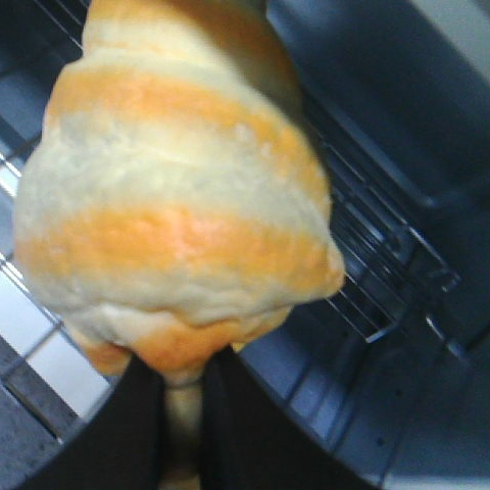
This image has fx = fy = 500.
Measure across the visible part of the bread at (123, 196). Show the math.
Actual size ≈ 6.6 cm
Endpoints: (14, 229), (309, 140)
Apparent size = sqrt((309 - 14)^2 + (229 - 140)^2) = 308 px
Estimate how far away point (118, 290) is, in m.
0.10
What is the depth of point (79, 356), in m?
0.18
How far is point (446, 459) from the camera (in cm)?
16.1
